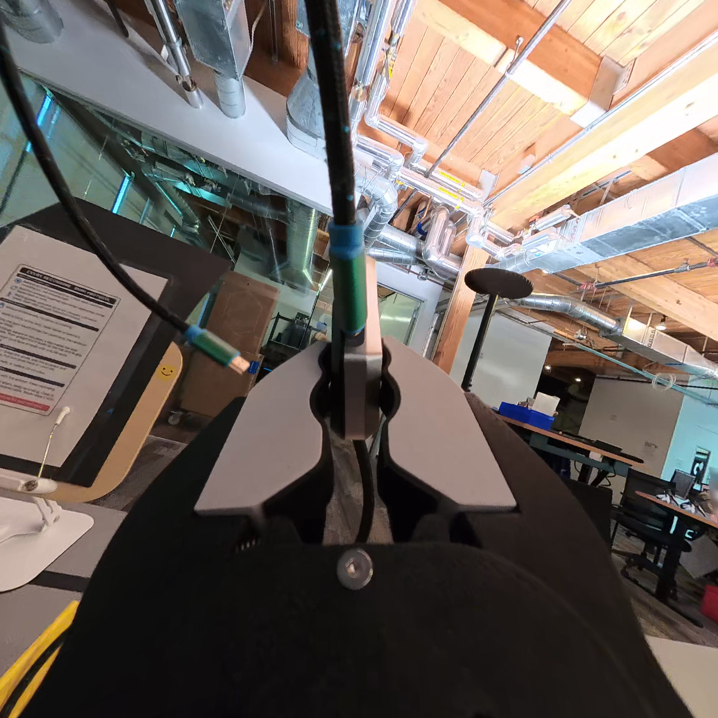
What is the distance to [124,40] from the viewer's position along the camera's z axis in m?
2.365

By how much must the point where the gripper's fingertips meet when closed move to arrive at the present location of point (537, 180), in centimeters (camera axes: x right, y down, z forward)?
(141.1, -140.9, 223.9)

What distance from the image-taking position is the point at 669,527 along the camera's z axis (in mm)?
3135

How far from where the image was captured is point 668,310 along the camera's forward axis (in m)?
3.703

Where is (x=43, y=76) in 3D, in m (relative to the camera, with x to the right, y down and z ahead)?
(-2.365, -2.118, 2.258)

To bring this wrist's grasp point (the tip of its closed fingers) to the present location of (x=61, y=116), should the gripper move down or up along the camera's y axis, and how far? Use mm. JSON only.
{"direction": "up", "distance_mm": 2667}

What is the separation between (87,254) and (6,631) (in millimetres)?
461

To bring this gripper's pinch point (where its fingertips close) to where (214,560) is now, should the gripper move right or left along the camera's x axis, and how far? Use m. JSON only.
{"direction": "left", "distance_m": 0.025}

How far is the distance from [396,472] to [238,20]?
2.845 metres

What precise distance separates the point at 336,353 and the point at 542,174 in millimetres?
3005

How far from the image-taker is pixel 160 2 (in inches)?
68.39

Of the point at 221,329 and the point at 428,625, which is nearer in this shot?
the point at 428,625

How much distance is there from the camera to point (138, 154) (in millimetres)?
3571

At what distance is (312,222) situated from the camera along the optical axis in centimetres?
414.7

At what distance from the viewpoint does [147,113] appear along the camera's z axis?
94.96 inches

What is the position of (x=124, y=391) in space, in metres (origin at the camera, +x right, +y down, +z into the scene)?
(-0.322, 0.045, 0.414)

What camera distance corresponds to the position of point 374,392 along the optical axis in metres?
0.105

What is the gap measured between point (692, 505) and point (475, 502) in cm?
484.9

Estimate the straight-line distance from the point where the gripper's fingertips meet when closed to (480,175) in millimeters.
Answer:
3669

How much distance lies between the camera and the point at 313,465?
0.072 meters

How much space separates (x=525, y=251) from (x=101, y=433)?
3.079 metres

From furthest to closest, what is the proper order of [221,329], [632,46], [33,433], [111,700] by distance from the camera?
[221,329] > [632,46] > [33,433] > [111,700]

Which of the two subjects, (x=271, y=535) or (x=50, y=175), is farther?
(x=50, y=175)

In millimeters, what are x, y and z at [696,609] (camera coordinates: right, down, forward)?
(3166, 2349, 2826)

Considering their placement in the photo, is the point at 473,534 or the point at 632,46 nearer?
the point at 473,534

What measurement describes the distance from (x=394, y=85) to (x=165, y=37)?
65.60 inches

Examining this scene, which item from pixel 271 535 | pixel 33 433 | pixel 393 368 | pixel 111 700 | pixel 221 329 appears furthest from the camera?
pixel 221 329
